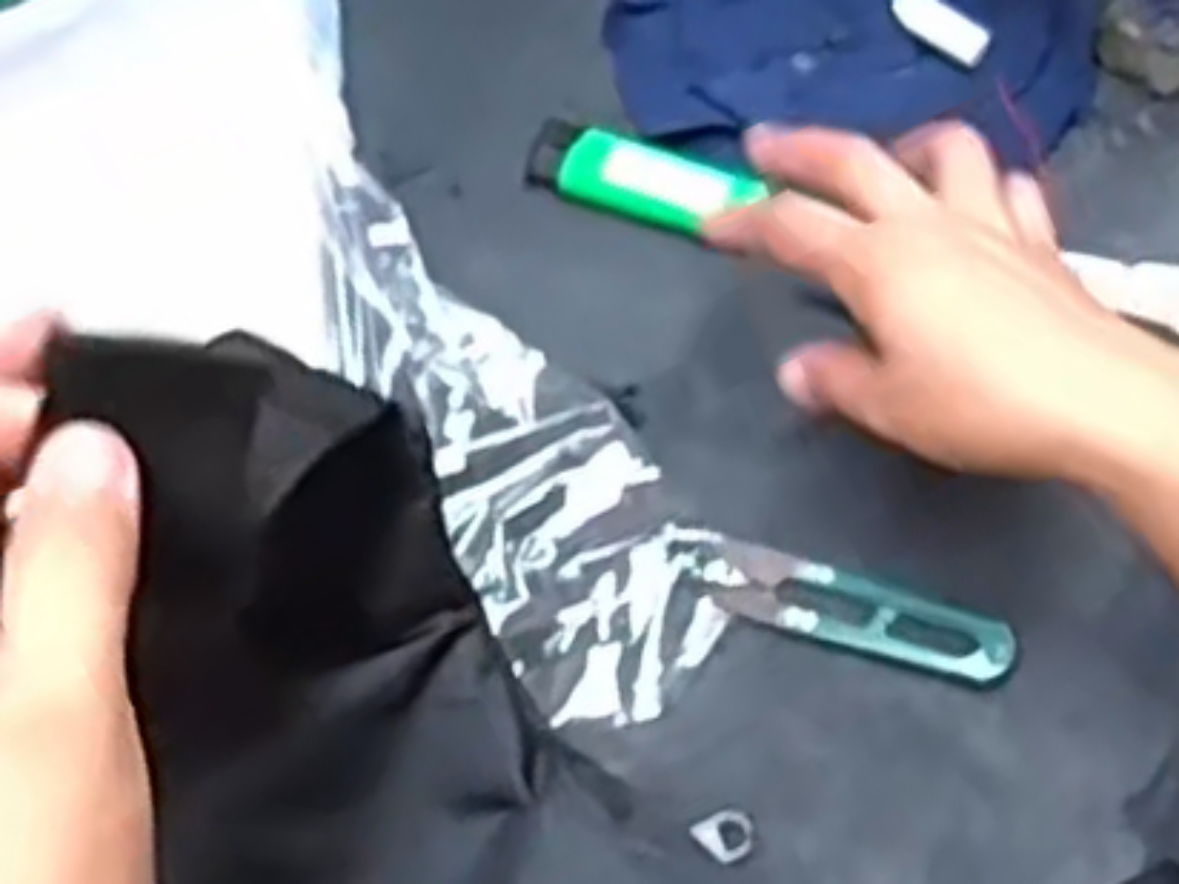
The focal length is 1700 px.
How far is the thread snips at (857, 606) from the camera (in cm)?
51.0
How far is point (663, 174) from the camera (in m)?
0.57
